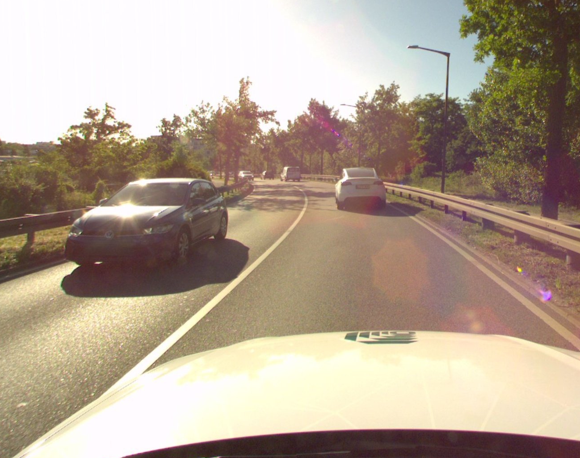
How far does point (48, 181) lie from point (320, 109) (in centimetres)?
4042

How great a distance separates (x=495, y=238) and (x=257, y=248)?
4551 millimetres

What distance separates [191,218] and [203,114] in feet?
71.3

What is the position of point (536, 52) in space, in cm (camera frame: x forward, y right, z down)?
(715, 465, -324)

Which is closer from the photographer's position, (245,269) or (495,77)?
(245,269)

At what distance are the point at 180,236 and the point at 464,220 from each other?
23.7ft

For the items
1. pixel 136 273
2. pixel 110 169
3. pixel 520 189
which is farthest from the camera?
pixel 110 169

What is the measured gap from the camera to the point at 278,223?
1304 centimetres

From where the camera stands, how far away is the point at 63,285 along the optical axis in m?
6.67

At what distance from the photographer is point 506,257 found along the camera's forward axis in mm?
6336

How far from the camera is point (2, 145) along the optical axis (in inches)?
679

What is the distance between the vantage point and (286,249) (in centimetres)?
859

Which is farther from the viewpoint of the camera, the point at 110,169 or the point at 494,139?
the point at 110,169

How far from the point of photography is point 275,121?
40692mm

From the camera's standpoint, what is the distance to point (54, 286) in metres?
6.69

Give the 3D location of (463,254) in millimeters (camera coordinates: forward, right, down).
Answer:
(7276, 3036, 466)

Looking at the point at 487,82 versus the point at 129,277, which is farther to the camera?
the point at 487,82

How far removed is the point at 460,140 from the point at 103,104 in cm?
3846

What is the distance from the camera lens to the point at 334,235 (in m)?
10.1

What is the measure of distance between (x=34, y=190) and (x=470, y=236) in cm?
1402

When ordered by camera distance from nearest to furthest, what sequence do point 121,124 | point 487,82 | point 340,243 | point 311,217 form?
point 340,243
point 311,217
point 487,82
point 121,124

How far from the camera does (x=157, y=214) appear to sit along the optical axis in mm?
8214

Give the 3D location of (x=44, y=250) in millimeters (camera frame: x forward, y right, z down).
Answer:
(8965, -4272, 308)
